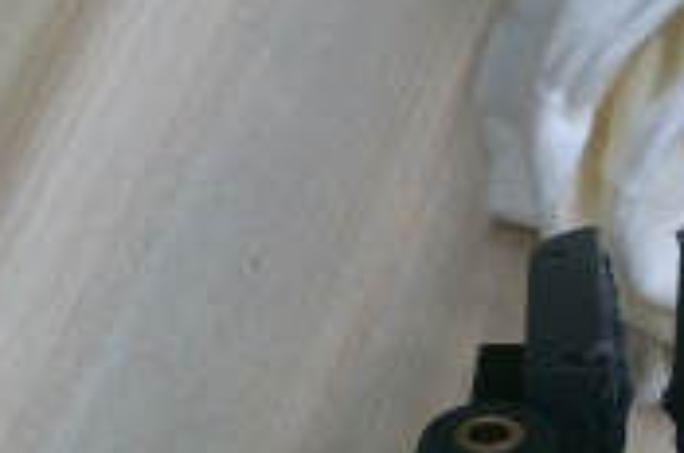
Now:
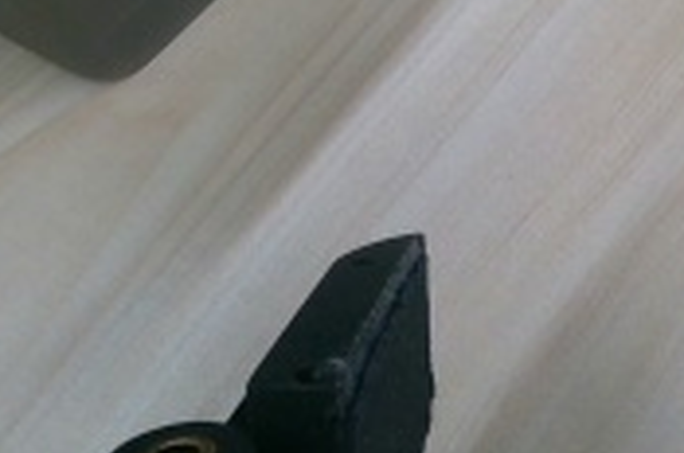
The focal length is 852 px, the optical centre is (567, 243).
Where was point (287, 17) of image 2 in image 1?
out of view
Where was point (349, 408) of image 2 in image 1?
on the gripper
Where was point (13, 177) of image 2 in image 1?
out of view
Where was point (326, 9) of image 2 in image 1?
out of view
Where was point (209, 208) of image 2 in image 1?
out of view
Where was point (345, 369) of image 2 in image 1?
on the gripper
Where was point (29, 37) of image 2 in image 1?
out of view
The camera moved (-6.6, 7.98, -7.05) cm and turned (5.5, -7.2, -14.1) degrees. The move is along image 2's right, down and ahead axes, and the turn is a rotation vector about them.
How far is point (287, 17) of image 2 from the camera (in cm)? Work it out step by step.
Match in image 1: out of view, so can't triangulate
Depth ≈ 19.9 cm
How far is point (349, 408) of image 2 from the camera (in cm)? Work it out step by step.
Match in image 1: it moves with the camera, so can't triangulate
Depth ≈ 7.2 cm
